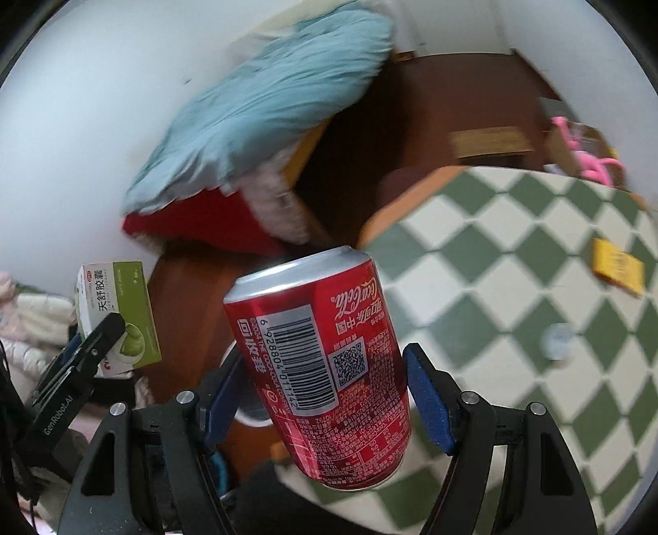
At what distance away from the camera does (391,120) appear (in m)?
1.196

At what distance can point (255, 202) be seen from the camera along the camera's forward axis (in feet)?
2.322

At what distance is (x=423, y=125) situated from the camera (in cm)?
107.4

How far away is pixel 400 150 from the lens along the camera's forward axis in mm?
1059

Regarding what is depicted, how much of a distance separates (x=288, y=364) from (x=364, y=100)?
186.2 centimetres

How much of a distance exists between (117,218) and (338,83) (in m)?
1.713

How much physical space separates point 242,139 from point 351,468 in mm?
623

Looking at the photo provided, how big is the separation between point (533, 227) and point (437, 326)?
8.15 inches

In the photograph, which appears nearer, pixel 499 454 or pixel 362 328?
pixel 362 328

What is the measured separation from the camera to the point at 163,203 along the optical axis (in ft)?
2.994

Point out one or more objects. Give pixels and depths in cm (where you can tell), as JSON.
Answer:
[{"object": "flat yellow box", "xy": [617, 268]}, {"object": "medicine box", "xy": [135, 296], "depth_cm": 18.8}, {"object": "red cola can", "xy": [317, 371], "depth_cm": 8.0}, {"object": "green-checked table", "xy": [514, 288], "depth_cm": 25.7}]

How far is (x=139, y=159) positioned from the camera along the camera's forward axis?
1392mm

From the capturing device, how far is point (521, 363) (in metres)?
0.219

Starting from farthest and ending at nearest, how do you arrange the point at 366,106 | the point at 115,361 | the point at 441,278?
the point at 366,106, the point at 441,278, the point at 115,361

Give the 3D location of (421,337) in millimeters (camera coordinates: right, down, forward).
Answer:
(115, 71, 293)

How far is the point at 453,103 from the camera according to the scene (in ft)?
3.484

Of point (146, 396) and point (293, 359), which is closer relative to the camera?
point (293, 359)

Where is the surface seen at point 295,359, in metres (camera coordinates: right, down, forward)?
(-0.010, 0.026, 0.079)
